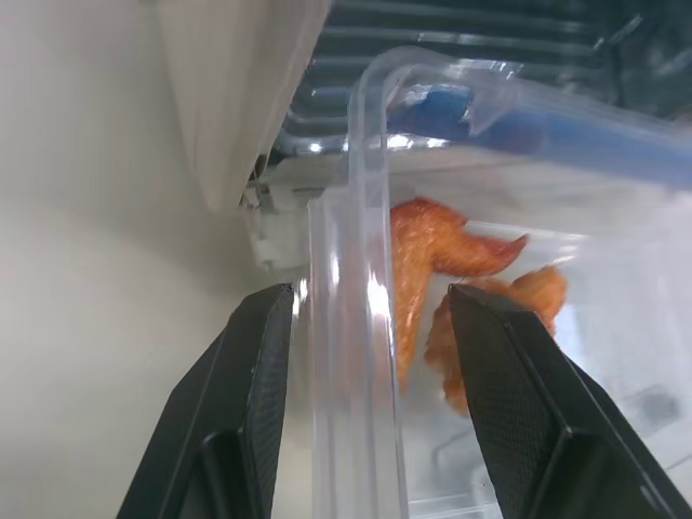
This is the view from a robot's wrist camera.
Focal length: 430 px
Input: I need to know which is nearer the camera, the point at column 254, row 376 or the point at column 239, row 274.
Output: the point at column 254, row 376
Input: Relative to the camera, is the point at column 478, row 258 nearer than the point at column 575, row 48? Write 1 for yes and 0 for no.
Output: 1
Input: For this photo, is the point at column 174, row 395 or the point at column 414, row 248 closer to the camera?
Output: the point at column 174, row 395
